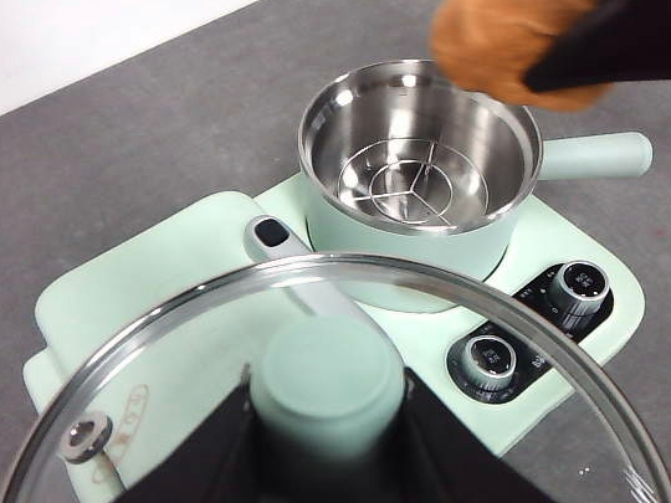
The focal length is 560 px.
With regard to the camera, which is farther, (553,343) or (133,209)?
(133,209)

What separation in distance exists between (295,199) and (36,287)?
0.231 metres

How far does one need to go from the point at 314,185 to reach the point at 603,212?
11.67 inches

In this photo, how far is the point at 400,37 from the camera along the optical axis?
2.179 ft

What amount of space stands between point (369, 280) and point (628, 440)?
89mm

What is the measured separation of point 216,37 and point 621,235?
0.492 meters

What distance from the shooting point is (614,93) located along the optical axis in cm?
59.9

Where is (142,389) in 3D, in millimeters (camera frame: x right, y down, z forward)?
(-58, 41, 168)

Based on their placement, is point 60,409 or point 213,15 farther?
point 213,15

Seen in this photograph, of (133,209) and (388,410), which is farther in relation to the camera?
(133,209)

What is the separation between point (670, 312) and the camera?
0.446 m

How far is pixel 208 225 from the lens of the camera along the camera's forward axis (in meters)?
0.399

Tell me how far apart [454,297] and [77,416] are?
0.119 metres

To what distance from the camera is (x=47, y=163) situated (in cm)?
55.8

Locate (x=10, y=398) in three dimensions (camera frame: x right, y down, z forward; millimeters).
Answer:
(-240, 108, 416)

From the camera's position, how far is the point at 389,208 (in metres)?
0.424

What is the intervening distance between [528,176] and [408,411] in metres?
0.280

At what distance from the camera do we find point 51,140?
0.577m

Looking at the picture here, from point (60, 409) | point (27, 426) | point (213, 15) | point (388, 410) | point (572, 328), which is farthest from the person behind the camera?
point (213, 15)

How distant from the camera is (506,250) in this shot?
1.347 feet

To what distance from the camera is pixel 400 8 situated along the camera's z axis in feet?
2.301

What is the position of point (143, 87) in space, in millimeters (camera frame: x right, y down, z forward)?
(-212, -181, 624)

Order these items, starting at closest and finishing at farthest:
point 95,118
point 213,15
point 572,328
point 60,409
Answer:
1. point 60,409
2. point 572,328
3. point 95,118
4. point 213,15
